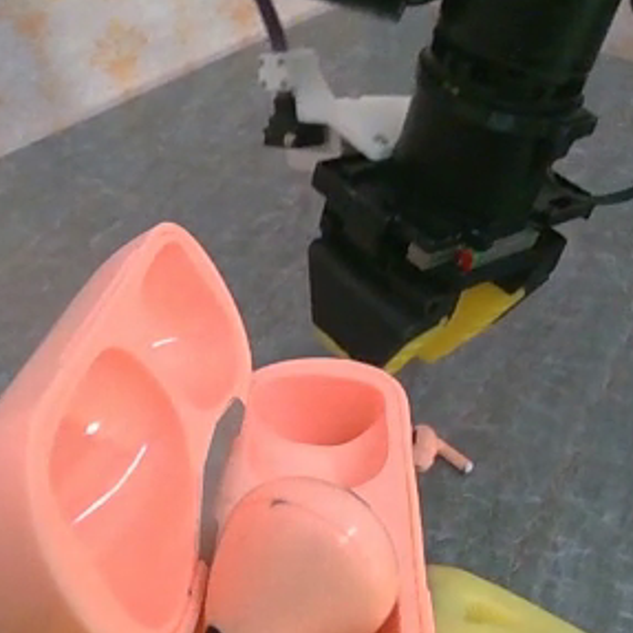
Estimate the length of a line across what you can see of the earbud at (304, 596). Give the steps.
Real size ≈ 1.5 cm
Edge pixels: (206, 596), (395, 596)
Size in pixels = 395 - 206 = 189 px
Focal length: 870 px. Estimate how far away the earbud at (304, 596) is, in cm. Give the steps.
Depth = focal length × real size / size in pixels = 870 × 1.5 / 189 = 6.9 cm
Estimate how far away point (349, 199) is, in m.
0.317
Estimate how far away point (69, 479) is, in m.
0.067
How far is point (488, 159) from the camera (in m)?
0.300
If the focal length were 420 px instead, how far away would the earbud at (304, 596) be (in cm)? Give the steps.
Depth = focal length × real size / size in pixels = 420 × 1.5 / 189 = 3.3 cm
